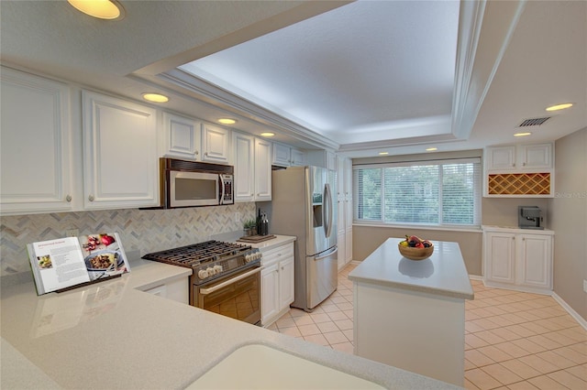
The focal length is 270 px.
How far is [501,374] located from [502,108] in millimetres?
2191

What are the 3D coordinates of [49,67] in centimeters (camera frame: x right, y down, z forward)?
(-132, -69, 143)

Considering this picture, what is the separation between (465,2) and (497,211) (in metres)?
4.17

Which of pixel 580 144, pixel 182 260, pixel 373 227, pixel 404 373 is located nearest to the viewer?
pixel 404 373

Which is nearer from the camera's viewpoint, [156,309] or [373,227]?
[156,309]

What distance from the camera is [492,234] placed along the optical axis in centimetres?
406

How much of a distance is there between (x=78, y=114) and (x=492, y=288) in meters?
5.37

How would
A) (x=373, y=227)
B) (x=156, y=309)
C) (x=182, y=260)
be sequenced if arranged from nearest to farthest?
(x=156, y=309), (x=182, y=260), (x=373, y=227)

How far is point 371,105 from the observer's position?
121 inches

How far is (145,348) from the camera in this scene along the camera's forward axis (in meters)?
0.90

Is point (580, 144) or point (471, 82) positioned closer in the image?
point (471, 82)

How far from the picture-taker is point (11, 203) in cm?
137

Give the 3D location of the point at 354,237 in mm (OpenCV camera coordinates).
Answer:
(1264, 884, 5496)

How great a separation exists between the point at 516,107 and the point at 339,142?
8.58ft

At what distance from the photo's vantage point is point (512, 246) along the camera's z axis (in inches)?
154

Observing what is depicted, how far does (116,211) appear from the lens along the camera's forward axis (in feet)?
6.92

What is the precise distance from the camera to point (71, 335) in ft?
3.29

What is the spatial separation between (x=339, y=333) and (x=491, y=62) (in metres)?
2.64

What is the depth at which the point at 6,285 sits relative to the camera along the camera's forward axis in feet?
5.14

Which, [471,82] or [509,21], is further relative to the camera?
[471,82]

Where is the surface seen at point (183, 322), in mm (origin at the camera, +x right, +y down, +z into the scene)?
(-449, 524, 1085)

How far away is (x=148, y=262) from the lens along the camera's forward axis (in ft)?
7.06

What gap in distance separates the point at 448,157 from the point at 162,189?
4540 millimetres
